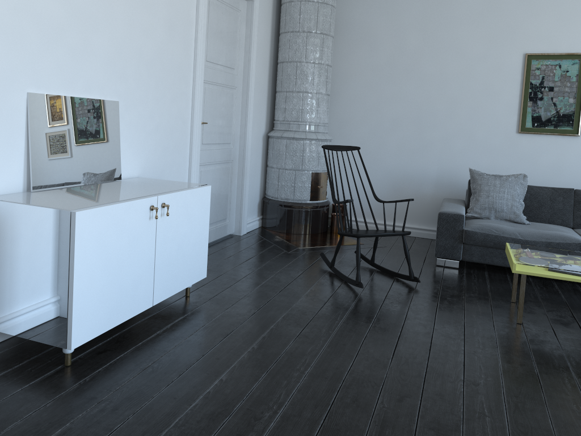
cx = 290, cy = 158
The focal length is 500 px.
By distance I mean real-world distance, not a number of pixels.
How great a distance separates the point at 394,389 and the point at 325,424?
17.5 inches

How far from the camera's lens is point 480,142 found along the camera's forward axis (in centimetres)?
530

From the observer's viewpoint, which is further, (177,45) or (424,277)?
(424,277)

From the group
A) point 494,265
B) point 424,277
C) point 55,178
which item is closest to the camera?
point 55,178

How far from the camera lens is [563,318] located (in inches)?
130

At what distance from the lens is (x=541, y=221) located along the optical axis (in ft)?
15.5

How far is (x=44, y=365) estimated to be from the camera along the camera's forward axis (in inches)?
89.5

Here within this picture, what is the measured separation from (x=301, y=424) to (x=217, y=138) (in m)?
3.01

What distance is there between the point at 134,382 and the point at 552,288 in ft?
10.7

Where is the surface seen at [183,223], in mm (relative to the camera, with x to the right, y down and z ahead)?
(-637, 387, 2976)

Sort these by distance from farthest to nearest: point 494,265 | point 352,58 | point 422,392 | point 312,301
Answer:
point 352,58, point 494,265, point 312,301, point 422,392

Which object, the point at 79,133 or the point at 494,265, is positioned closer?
the point at 79,133

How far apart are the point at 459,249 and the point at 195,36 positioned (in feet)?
9.34

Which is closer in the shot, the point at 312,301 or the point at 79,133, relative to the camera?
the point at 79,133

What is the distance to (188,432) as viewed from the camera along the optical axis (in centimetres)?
185

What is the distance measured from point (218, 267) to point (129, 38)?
185 centimetres

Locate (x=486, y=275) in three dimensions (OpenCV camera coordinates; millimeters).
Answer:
(1672, 994, 4261)

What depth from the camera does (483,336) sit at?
2909 mm

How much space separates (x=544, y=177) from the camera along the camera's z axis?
16.8ft

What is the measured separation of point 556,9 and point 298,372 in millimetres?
4494

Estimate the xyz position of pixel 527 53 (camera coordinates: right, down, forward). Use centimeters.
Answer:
(242, -108, 511)

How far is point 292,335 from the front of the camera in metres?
2.76

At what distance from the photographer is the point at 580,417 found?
6.94ft
